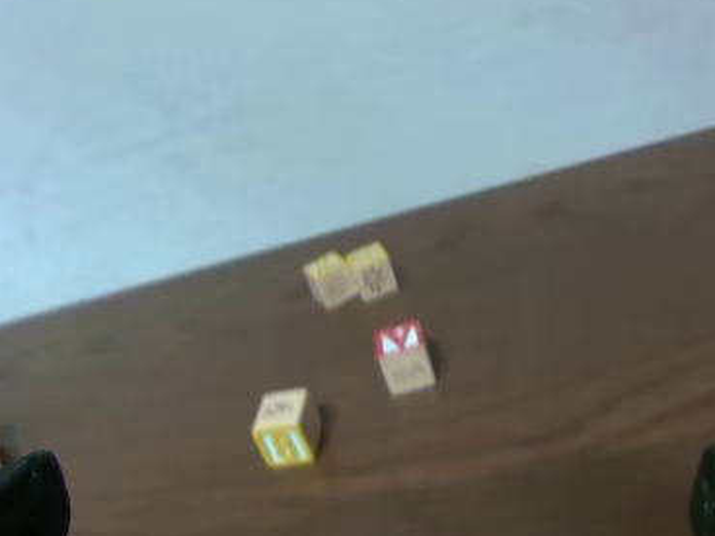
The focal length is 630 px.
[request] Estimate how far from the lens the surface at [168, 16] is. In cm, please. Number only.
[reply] 54.1
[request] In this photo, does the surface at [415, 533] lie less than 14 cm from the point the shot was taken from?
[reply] No.
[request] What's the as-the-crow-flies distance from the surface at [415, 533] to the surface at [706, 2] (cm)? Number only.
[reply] 48.1
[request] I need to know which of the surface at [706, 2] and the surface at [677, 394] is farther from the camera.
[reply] surface at [706, 2]
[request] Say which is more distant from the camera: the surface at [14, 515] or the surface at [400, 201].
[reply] surface at [400, 201]
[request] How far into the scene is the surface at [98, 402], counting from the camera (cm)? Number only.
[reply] 49.5
